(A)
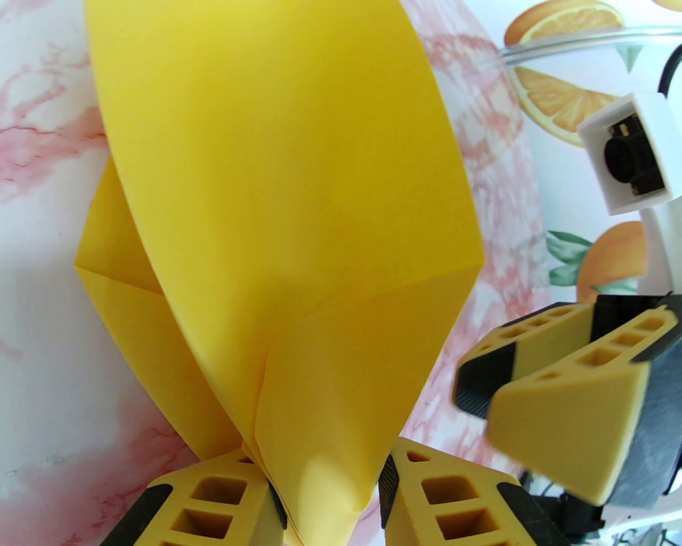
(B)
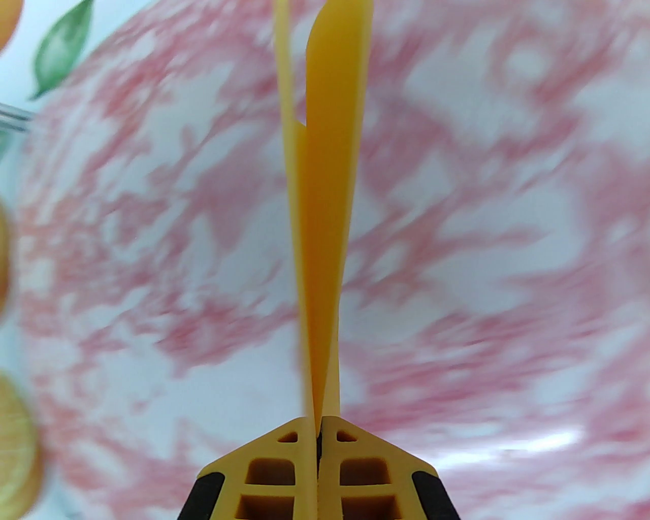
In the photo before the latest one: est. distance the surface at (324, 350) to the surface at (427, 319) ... 2.3 centimeters.
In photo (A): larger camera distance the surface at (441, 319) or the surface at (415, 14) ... The surface at (415, 14).
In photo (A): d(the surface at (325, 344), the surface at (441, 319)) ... 2.6 centimeters.
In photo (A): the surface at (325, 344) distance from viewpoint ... 7.7 centimeters.
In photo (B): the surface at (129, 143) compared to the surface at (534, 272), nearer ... The surface at (534, 272).
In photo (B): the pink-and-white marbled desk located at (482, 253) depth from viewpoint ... 14.8 centimeters.
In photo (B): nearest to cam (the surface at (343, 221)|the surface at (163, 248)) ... The surface at (343, 221).
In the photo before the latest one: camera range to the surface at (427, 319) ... 7.5 centimeters.
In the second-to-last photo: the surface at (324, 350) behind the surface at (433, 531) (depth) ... 2.7 centimeters.
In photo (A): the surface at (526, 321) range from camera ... 12.0 centimeters.
